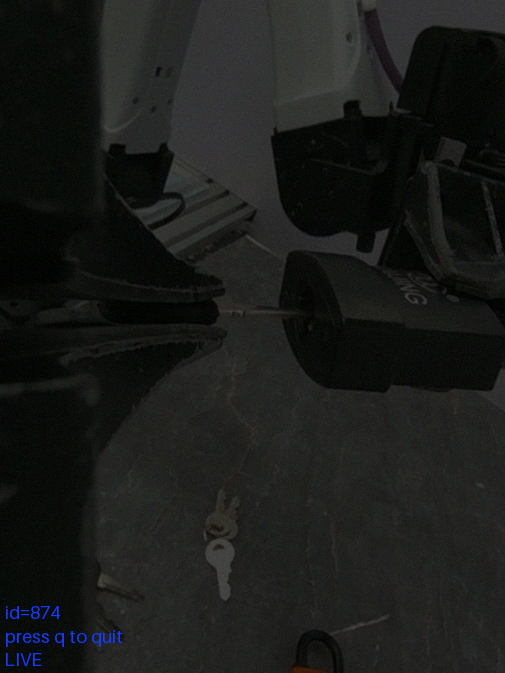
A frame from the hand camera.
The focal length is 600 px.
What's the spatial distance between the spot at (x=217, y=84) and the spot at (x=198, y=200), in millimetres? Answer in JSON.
{"value_mm": 152}
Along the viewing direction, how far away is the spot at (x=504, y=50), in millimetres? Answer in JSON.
{"value_mm": 274}
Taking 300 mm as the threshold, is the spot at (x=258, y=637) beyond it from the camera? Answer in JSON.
{"value": true}
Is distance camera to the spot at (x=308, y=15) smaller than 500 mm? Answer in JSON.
{"value": true}
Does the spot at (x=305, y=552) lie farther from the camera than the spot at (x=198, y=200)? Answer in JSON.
{"value": false}
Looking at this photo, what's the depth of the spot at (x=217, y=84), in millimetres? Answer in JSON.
{"value_mm": 766}
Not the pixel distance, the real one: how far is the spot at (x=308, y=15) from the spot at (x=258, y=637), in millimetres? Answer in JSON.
{"value_mm": 375}
